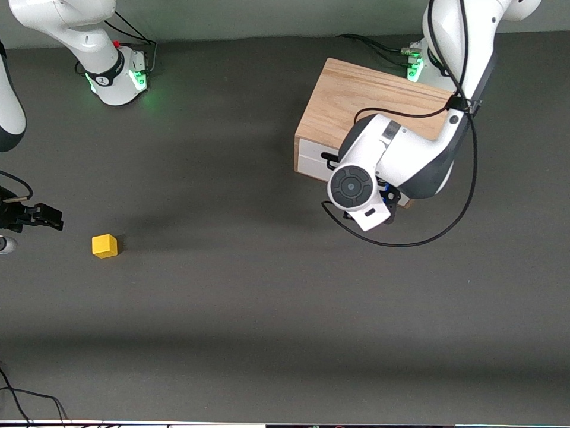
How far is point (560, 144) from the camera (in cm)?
115.1
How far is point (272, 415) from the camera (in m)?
0.937
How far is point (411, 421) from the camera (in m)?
0.918
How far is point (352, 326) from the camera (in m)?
0.999
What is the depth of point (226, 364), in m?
0.982
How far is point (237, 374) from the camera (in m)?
0.972
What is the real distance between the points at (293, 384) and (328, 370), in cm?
9.3
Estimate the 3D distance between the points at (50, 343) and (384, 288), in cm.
88.7
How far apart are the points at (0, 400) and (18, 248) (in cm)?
39.5
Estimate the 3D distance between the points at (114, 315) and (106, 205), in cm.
32.4
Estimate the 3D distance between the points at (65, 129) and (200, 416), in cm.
95.9
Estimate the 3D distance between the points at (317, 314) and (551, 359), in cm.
57.5
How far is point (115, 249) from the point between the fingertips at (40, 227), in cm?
27.9
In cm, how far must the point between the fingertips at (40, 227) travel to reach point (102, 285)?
28.9
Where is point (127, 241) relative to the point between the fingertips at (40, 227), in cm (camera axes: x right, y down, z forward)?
8.1, 4.9, 28.3
